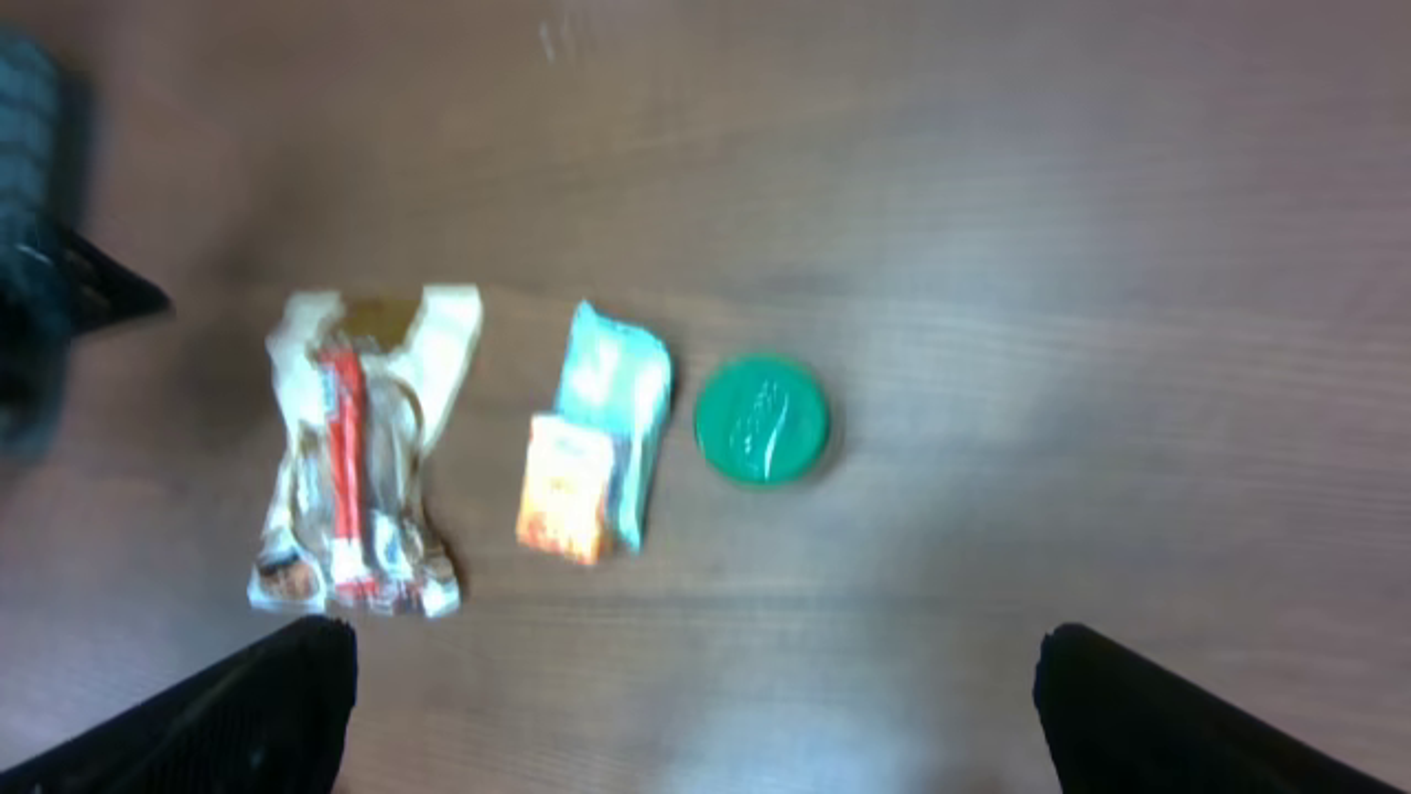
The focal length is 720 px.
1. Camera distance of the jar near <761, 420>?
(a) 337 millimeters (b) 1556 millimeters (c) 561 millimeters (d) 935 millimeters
(a) 337 millimeters
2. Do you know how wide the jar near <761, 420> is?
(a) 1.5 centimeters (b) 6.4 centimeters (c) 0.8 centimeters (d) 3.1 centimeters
(b) 6.4 centimeters
